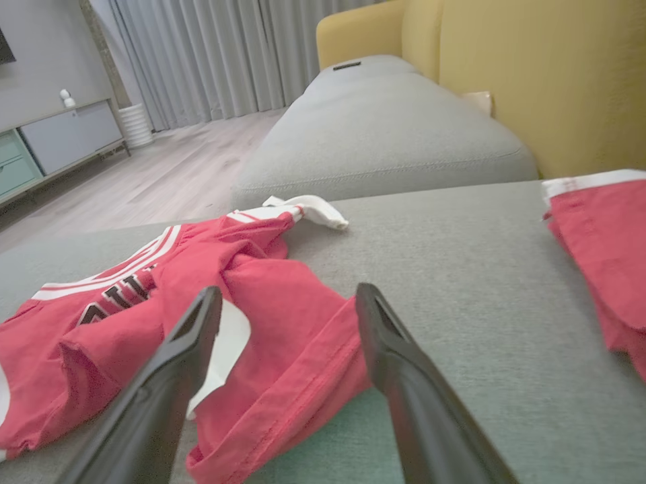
Query: is the red jersey near (284, 296) more distant from the lens than the point at (463, 312)
True or false?
Result: false
Query: If you measured straight from the yellow upholstered backrest near (559, 81) to the point at (276, 251) with a ruler, what would you get (centimetres)?
Result: 56.4 centimeters
Query: Quick one: depth of the yellow upholstered backrest near (559, 81) (centimetres)?
Result: 56.9 centimeters
Query: What's the range from the camera to the point at (276, 251) (centimetres)?
Result: 28.0 centimeters
